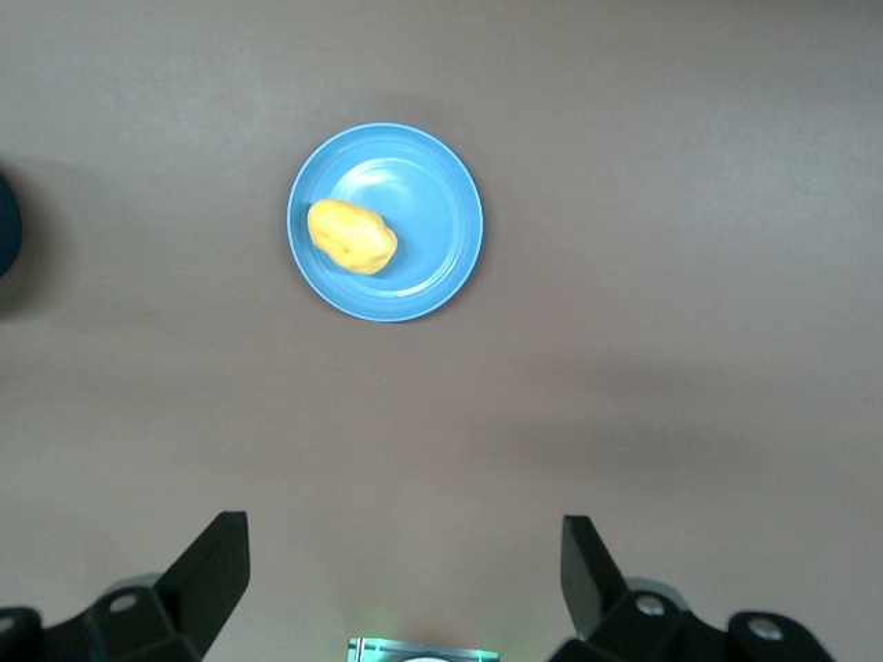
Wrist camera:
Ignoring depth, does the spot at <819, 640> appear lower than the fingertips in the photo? yes
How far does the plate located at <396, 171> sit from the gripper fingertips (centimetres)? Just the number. 44.4
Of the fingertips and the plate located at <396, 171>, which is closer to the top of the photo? the plate located at <396, 171>
